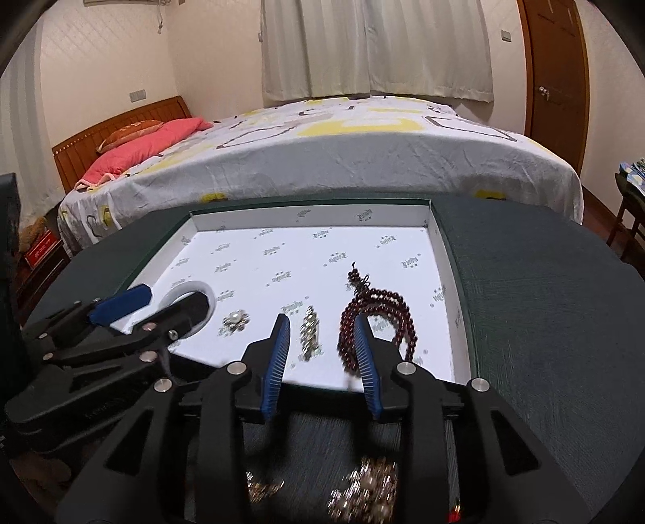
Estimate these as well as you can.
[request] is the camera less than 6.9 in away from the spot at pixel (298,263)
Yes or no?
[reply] no
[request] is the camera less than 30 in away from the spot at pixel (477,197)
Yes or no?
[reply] yes
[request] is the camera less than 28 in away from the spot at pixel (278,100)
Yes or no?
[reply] no
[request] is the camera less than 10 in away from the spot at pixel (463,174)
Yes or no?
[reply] no
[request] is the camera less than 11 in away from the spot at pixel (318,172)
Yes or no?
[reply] no
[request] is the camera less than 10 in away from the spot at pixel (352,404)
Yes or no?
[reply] yes
